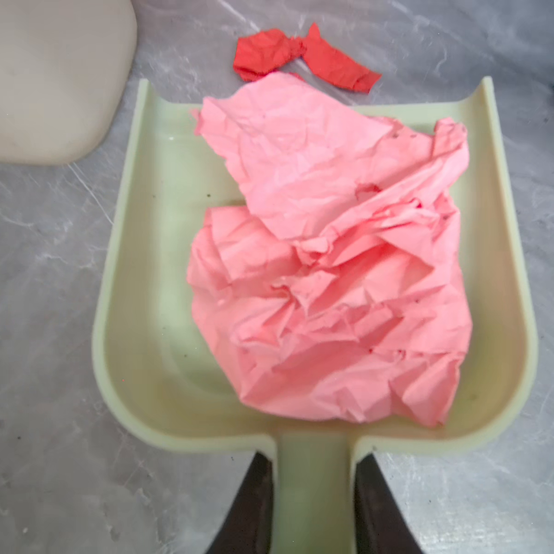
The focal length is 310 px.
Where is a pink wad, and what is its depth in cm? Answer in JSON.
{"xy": [307, 270], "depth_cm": 9.2}
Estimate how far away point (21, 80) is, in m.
0.19
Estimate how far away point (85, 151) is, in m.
0.26
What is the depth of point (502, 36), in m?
0.32
